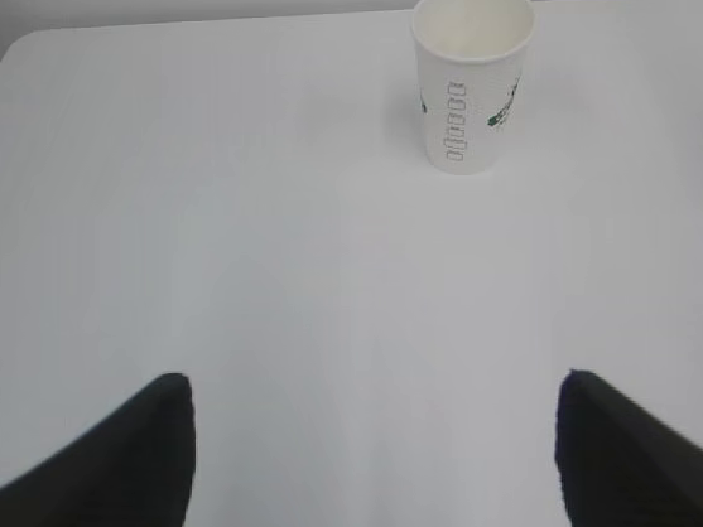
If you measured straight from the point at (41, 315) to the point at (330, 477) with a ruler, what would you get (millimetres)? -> 232 mm
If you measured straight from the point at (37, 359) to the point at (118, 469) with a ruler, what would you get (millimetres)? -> 372 mm
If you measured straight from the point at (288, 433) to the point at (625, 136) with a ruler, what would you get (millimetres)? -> 350 mm
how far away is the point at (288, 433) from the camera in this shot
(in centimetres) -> 36.8 cm
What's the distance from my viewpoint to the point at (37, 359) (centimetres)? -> 41.2 cm
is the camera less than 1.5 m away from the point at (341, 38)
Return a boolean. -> True
